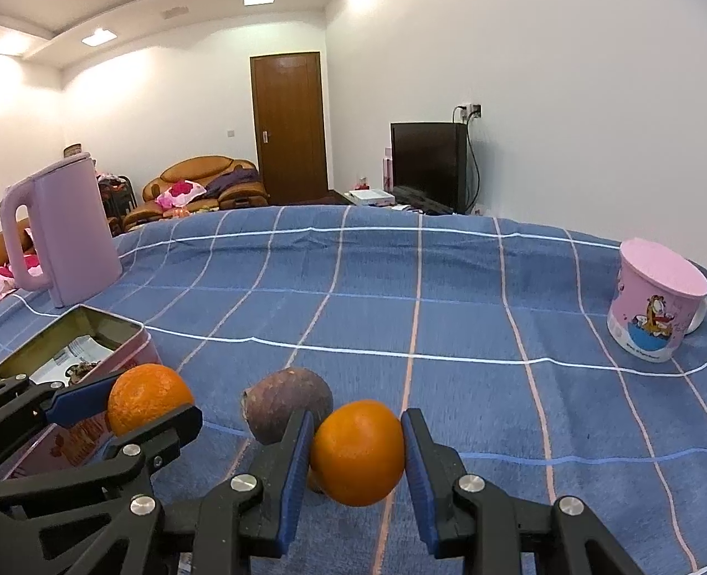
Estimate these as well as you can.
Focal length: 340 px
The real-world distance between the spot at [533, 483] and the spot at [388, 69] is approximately 273.6 cm.
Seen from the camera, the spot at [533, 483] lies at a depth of 13.7 cm.
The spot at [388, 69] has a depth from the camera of 220.7 cm.
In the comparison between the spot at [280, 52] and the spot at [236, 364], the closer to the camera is the spot at [236, 364].
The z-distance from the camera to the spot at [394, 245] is 36.7 cm.
